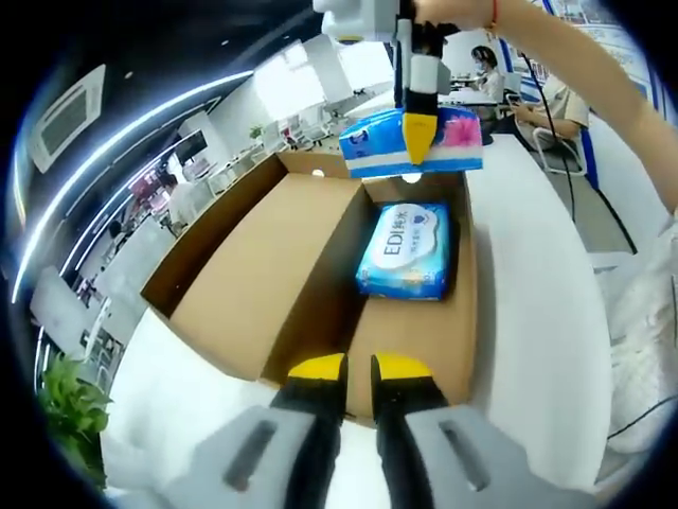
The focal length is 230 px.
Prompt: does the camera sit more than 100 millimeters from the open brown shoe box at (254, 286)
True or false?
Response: true

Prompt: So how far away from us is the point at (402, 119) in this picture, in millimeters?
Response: 169 millimeters

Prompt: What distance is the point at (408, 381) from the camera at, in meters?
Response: 0.085 meters

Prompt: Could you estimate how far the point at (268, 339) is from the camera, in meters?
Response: 0.175 meters

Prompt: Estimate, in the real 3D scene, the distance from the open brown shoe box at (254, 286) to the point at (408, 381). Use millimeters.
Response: 177 millimeters

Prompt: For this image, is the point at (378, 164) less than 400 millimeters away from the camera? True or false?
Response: true

